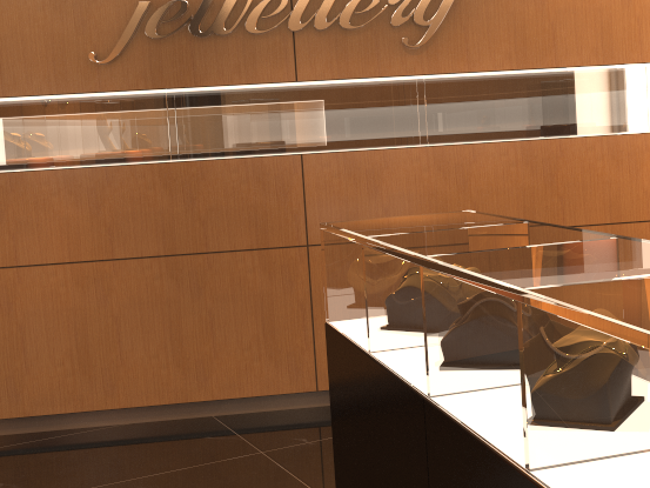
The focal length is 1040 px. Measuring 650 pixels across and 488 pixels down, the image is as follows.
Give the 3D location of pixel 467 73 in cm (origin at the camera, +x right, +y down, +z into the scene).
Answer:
(80, -97, 583)

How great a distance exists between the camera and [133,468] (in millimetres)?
5206

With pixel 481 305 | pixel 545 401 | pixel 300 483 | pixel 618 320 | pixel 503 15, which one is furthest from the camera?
pixel 503 15

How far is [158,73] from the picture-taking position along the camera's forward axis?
5785 millimetres

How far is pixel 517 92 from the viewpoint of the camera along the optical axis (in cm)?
585

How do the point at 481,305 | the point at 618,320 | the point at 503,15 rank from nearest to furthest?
the point at 618,320 < the point at 481,305 < the point at 503,15

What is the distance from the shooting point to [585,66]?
5839 millimetres

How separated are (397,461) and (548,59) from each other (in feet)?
11.2

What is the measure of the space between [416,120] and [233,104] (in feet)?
3.36

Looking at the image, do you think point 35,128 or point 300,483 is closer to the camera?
point 300,483

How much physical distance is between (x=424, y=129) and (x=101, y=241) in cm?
189

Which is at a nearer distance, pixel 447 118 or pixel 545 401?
pixel 545 401

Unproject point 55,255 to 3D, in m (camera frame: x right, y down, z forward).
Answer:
(-1.46, 0.06, 5.88)

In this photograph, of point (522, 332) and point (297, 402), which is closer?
point (522, 332)

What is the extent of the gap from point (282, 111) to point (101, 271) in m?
1.33

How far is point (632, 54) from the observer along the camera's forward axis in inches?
230

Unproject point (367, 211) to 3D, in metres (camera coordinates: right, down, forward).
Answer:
(0.24, -0.19, 5.89)

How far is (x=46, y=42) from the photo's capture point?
5.75 meters

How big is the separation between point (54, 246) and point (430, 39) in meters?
2.37

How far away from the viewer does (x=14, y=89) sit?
578 cm

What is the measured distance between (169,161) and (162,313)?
2.76 feet

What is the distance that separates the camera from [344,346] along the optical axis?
3.64 meters

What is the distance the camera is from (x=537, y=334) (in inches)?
77.6
